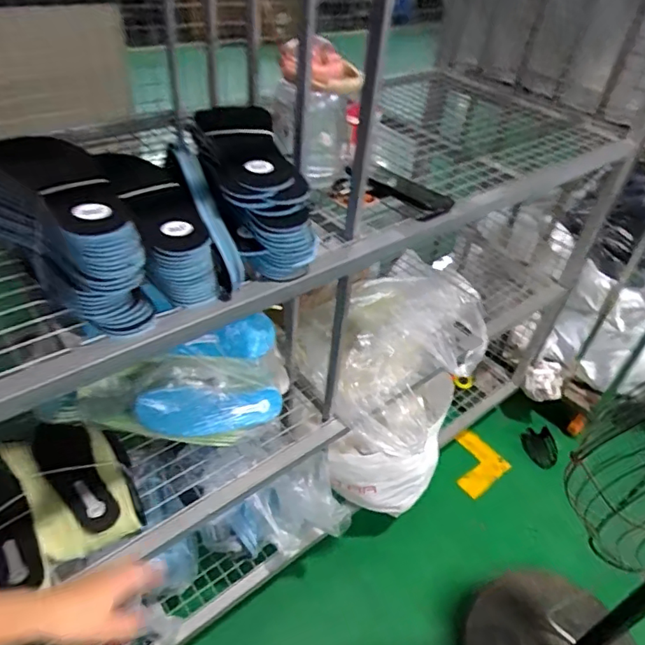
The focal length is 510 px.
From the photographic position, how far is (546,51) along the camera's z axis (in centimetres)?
118.3

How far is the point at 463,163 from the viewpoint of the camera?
0.875 m

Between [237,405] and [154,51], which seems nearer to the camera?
[237,405]

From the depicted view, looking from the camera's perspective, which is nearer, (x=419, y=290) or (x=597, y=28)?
(x=419, y=290)

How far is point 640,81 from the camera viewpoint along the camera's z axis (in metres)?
0.996

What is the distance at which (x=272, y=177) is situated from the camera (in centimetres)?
53.3

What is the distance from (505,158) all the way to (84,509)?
878 millimetres

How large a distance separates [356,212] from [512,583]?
3.236ft

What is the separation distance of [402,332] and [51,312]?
589 mm

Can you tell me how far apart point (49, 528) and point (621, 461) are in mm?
1434

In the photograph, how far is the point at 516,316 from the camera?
1.157 metres

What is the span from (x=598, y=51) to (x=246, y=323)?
994 mm

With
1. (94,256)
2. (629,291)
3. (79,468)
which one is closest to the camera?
(94,256)

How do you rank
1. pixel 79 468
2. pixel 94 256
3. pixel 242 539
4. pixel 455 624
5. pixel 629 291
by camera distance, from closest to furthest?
pixel 94 256 → pixel 79 468 → pixel 242 539 → pixel 455 624 → pixel 629 291

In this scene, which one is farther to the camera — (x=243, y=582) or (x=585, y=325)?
(x=585, y=325)

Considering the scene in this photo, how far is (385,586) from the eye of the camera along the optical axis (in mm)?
1192

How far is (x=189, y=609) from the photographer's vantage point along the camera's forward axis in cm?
99.0

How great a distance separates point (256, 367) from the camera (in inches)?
30.55

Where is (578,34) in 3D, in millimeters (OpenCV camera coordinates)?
(565, -636, 1112)

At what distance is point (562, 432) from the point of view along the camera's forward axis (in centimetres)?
152.4

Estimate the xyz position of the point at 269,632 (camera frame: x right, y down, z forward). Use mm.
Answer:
(-116, 676, 1118)

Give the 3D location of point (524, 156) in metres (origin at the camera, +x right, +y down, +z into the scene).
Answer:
(0.373, -0.307, 0.935)

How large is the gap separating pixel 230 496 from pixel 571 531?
112.4 cm
